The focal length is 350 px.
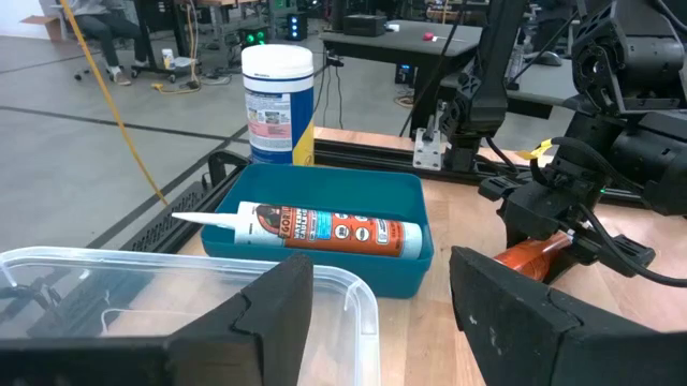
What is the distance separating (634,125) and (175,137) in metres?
2.953

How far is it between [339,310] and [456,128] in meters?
0.444

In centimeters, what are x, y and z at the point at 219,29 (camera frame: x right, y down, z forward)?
(-153.9, -202.9, 418.8)

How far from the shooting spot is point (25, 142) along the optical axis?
258.6 centimetres

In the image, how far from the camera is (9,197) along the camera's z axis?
77.96 inches

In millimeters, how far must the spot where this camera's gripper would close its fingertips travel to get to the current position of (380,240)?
279

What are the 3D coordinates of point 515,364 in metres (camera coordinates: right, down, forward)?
(0.035, 0.034, 0.071)

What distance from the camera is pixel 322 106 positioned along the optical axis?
3.347m

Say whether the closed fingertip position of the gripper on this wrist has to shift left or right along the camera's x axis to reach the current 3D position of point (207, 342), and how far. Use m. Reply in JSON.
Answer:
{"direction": "left", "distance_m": 0.027}

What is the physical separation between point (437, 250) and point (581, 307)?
16.26 inches

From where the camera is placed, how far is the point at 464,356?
338 millimetres

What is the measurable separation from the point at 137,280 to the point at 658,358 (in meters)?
0.261

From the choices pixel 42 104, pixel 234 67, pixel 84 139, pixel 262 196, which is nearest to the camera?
pixel 262 196

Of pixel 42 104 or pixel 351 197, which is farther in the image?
pixel 42 104

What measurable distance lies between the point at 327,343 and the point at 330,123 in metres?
2.866

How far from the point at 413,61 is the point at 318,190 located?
0.667 m

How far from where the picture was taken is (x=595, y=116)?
0.323m

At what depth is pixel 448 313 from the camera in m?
0.381

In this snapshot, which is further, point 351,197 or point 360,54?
point 360,54

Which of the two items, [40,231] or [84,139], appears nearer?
[40,231]

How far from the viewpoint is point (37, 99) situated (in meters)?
3.340

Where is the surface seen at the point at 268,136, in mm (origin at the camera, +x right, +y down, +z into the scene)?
(-119, -92, 535)

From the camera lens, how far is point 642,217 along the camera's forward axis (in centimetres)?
55.0

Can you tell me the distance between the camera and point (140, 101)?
3.418m

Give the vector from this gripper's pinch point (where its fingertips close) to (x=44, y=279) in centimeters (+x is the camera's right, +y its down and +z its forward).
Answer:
(-21.0, 3.6, 11.8)

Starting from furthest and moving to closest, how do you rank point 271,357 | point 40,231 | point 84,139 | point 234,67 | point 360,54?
point 234,67 → point 84,139 → point 40,231 → point 360,54 → point 271,357

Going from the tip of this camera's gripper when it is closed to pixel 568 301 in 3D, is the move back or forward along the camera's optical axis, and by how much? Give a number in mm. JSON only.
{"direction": "back", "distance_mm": 42}
